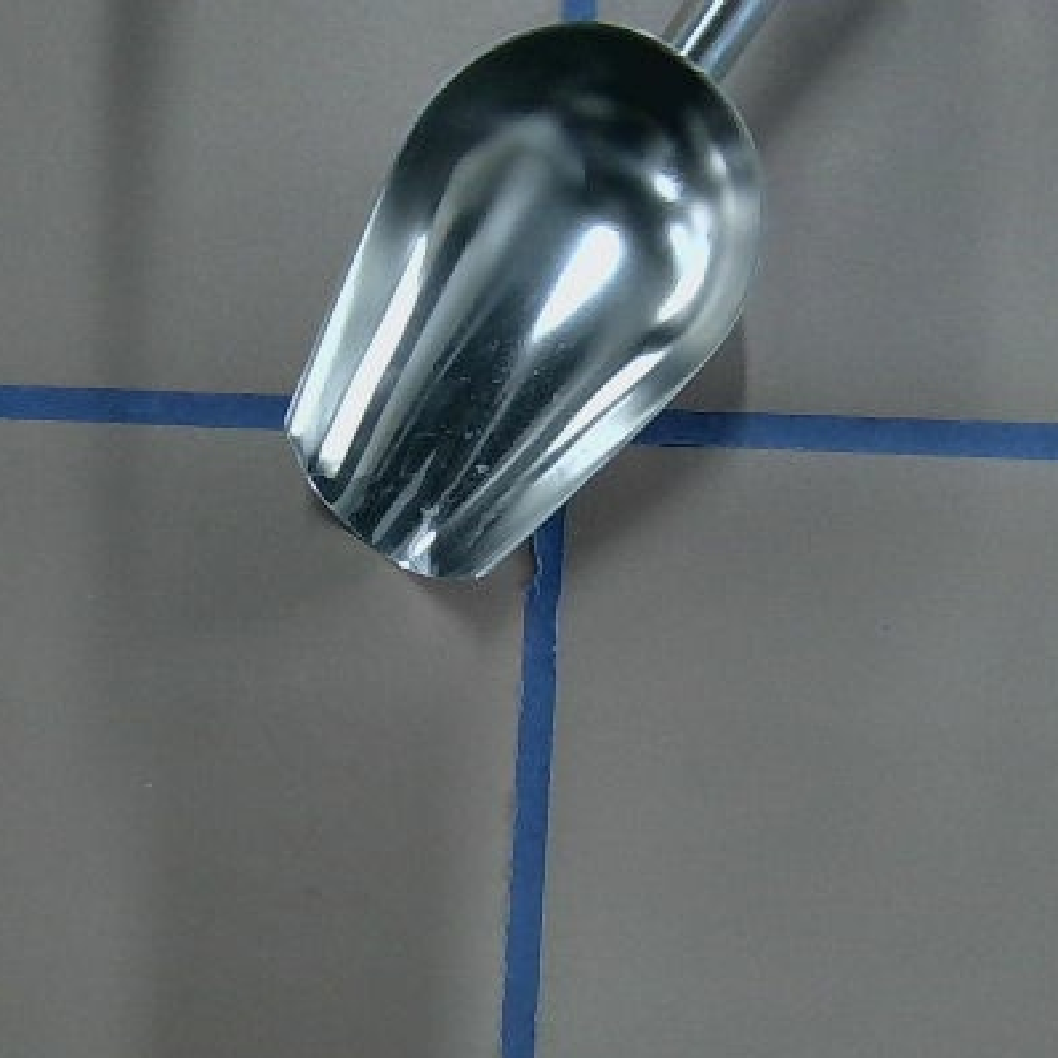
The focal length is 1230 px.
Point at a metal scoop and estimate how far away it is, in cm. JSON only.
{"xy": [532, 296], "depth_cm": 32.5}
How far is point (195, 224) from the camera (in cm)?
35.8
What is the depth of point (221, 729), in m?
0.358
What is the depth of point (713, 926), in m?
0.344
